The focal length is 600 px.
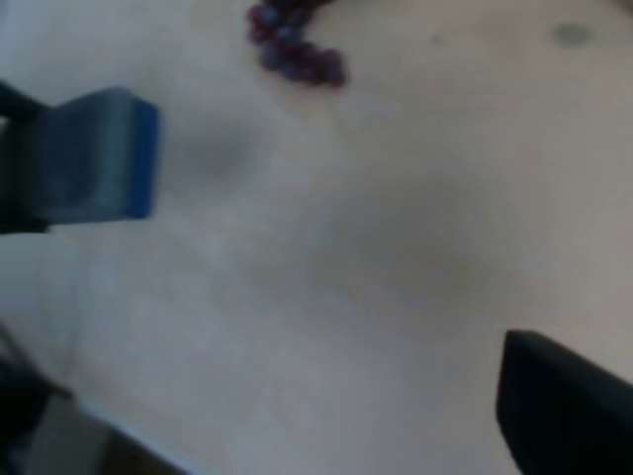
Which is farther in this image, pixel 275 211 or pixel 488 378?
pixel 275 211

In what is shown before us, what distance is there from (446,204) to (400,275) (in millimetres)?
57

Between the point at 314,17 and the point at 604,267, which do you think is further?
the point at 314,17

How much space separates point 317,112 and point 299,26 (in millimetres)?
84

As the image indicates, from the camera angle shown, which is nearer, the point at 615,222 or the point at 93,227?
the point at 615,222

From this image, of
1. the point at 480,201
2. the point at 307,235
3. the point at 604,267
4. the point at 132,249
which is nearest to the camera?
the point at 604,267

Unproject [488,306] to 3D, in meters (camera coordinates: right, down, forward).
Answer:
(0.102, 0.035, 0.377)

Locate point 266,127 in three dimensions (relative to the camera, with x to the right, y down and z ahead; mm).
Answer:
(-46, -101, 500)

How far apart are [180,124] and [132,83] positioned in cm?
8.9

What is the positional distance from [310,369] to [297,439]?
0.155 ft

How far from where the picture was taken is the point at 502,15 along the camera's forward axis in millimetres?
427

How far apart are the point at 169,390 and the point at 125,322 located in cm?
7.9

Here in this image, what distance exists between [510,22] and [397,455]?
30.0 centimetres

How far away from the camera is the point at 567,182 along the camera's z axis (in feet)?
1.23

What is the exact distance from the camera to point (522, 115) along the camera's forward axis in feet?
1.31

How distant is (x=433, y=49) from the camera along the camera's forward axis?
446mm

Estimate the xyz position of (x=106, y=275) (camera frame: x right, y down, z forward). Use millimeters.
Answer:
(-191, 22, 541)

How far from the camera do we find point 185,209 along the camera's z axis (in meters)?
0.52

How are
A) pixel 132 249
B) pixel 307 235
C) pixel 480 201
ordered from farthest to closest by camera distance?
pixel 132 249, pixel 307 235, pixel 480 201

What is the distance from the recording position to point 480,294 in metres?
0.38

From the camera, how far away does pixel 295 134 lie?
484 millimetres

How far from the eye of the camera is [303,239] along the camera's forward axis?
0.46m

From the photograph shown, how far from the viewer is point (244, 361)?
1.478ft
